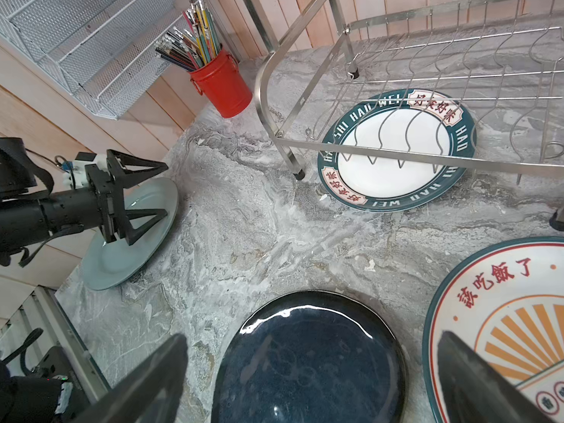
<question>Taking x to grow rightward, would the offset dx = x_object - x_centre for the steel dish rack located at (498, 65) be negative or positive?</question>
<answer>positive</answer>
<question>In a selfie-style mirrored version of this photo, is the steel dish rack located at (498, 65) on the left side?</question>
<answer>yes</answer>
